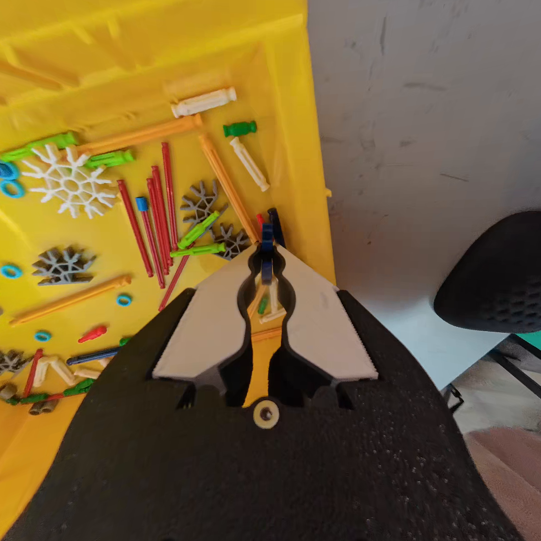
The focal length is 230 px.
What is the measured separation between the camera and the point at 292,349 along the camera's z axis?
0.07 metres

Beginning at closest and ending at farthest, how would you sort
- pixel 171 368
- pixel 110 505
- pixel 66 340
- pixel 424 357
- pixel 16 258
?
pixel 110 505
pixel 171 368
pixel 16 258
pixel 66 340
pixel 424 357

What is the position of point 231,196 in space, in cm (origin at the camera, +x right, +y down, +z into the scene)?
(-2.4, -4.5, 13.8)

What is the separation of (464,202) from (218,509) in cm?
23.6

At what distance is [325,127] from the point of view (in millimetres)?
136

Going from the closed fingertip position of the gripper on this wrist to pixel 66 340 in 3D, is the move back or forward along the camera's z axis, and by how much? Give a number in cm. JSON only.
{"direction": "forward", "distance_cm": 2.1}

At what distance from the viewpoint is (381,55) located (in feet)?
0.40

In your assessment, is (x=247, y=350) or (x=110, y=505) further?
(x=247, y=350)

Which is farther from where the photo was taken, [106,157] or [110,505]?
[106,157]

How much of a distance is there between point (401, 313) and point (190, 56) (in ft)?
0.85

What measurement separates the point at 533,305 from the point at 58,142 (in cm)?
41.0

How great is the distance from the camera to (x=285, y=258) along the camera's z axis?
117mm

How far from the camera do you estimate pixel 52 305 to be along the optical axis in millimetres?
155

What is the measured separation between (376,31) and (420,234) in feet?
0.45

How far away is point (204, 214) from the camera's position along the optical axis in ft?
0.46

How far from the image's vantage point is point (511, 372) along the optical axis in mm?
1639

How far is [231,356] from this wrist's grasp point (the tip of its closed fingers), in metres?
0.09

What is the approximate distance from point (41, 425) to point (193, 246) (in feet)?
0.70

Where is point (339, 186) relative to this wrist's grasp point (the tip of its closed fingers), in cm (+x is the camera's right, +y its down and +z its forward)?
(4.7, -4.3, 0.4)

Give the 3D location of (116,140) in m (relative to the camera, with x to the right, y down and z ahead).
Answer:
(-0.078, -0.066, 0.115)

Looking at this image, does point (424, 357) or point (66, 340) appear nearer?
point (66, 340)

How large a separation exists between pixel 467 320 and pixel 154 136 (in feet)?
1.02

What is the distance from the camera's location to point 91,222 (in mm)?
135

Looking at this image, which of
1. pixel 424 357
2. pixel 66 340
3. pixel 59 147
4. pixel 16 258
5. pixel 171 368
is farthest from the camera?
pixel 424 357

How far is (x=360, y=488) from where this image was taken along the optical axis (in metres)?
0.04

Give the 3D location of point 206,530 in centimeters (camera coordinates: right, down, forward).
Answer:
(-1.0, 4.3, 3.7)

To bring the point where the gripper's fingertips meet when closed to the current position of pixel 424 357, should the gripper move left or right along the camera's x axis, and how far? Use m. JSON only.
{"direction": "right", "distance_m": 0.197}
